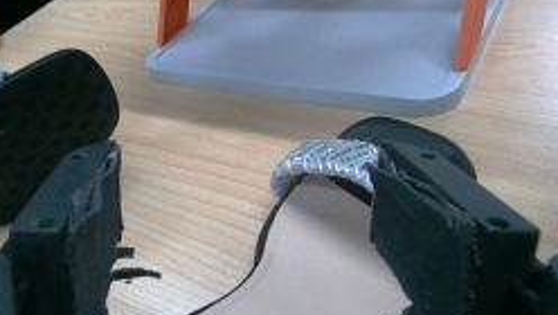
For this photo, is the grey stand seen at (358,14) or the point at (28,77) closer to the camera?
the point at (28,77)
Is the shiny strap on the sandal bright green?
No, it's silver.
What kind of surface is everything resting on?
Everything is resting on a light surface with a wood grain.
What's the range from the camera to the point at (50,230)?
6.5 cm
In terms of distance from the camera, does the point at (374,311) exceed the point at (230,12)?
no
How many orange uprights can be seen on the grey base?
Two orange uprights can be seen.
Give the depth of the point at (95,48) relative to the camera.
46.0 cm
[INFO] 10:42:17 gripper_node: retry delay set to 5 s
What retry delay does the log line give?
The log line gives a retry delay of 5 s.
